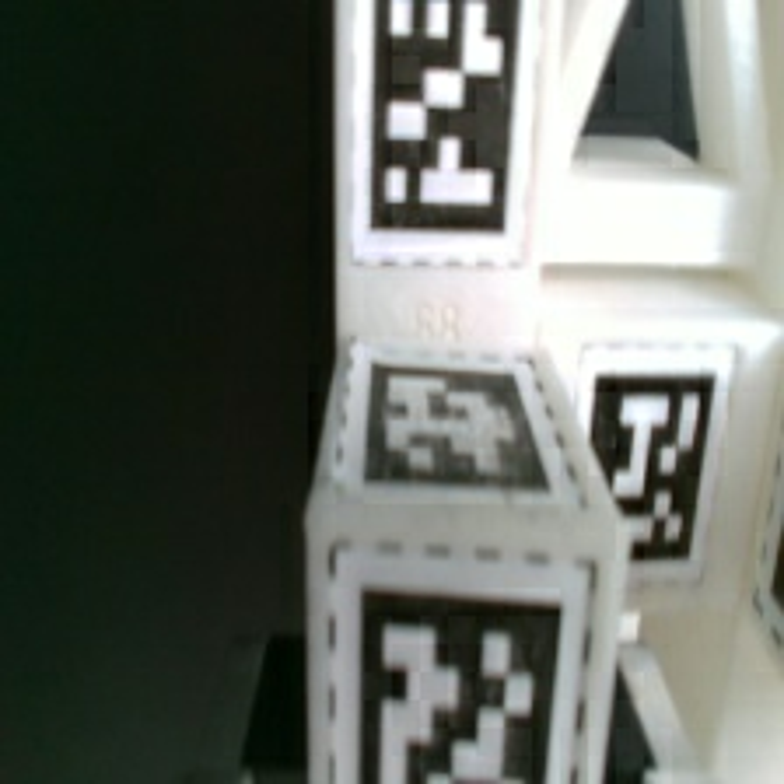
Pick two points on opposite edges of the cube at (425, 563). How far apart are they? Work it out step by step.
True span ≈ 3.2 cm
Opposite edges: (309, 563), (624, 563)
Apparent span = 624 − 309 = 315 px
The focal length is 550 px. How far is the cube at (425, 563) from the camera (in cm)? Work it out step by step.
Depth = focal length × true span ÷ apparent span = 550 × 3.2 ÷ 315 = 5.6 cm
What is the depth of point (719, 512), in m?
0.095
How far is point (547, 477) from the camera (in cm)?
5.9
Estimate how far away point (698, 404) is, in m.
0.091
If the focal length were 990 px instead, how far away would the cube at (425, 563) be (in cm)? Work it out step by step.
Depth = focal length × true span ÷ apparent span = 990 × 3.2 ÷ 315 = 10.1 cm
